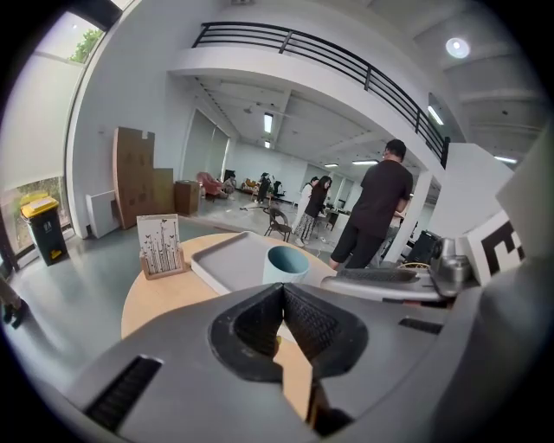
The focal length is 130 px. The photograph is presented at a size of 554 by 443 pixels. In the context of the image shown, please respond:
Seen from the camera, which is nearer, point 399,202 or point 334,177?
point 399,202

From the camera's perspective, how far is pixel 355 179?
453.5cm

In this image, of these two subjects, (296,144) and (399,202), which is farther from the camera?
(296,144)

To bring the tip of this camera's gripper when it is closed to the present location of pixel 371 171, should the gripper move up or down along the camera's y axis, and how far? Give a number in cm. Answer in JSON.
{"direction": "up", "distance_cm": 50.6}

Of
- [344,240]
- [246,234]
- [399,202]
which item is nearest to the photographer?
[246,234]

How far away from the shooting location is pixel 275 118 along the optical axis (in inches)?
110.30

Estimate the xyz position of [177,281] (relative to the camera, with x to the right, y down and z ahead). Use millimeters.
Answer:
(-231, 139, 242)

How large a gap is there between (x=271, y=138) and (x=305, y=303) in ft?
18.08

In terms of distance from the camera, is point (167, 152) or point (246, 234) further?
point (167, 152)

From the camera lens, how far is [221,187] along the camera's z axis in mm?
3921

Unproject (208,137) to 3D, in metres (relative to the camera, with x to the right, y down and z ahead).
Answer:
(-2.070, -2.501, 3.204)

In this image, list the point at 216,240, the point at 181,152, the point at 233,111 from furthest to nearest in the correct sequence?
1. the point at 233,111
2. the point at 181,152
3. the point at 216,240

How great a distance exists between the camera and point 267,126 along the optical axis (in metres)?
2.99

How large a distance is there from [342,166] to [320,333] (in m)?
5.64

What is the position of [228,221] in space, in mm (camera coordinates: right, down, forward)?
(-1126, 12, 2828)

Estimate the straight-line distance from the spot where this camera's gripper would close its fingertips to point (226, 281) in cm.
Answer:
23.2

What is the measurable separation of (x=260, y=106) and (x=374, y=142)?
2.88 metres

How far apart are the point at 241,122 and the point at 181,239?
399.2 centimetres

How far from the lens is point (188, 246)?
0.36 meters

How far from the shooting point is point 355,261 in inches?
45.27

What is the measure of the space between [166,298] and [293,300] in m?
0.28

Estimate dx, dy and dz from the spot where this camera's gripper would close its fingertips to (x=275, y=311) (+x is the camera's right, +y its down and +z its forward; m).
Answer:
(-0.010, 0.018, -0.018)

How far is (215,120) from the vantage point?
298.0 centimetres

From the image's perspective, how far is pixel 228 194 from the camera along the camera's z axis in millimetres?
4356

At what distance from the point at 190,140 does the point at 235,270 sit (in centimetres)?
365.9

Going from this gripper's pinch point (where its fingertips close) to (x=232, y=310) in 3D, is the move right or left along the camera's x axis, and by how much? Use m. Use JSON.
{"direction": "left", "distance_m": 0.034}

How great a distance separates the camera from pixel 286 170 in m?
4.98
